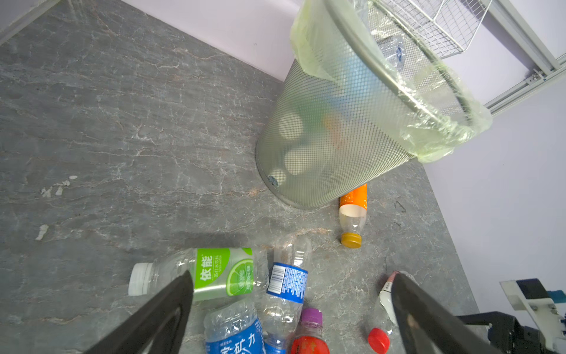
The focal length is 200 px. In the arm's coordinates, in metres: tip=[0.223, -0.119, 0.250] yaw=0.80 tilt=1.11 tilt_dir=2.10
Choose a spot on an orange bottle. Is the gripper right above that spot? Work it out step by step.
Orange bottle: at (352, 211)
Where the gripper would land: (199, 304)
Offset right in the image ~ 0.267 m
Offset up in the image ~ 0.159 m
Image right, in the arm's axes = (cos(yaw), sin(yaw)) = (cos(0.80), sin(0.80)) = (0.697, 0.717)
Image up, in the arm's axes = (-sin(yaw), cos(yaw)) = (-0.717, 0.697)
Move = offset right * image right + offset up * image up = 0.267 * (0.697, 0.717) + 0.159 * (-0.717, 0.697) = (0.072, 0.302) m
Goal = tip + move = (0.223, -0.119) + (0.072, 0.302) = (0.295, 0.183) m
Distance to move = sqrt(0.072**2 + 0.302**2) = 0.310 m
Lined up (within 0.02 m)? 0.310 >= 0.02, so no
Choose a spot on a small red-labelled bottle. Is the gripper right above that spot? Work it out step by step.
Small red-labelled bottle: at (309, 343)
Where the gripper would land: (199, 304)
Offset right in the image ~ 0.148 m
Offset up in the image ~ -0.043 m
Image right, in the arm's axes = (cos(yaw), sin(yaw)) = (cos(0.80), sin(0.80)) = (0.697, 0.717)
Image up, in the arm's axes = (-sin(yaw), cos(yaw)) = (-0.717, 0.697)
Move = offset right * image right + offset up * image up = 0.148 * (0.697, 0.717) + (-0.043) * (-0.717, 0.697) = (0.134, 0.076) m
Goal = tip + move = (0.223, -0.119) + (0.134, 0.076) = (0.357, -0.043) m
Distance to move = sqrt(0.134**2 + 0.076**2) = 0.154 m
Lined up (within 0.02 m)? 0.154 >= 0.02, so no
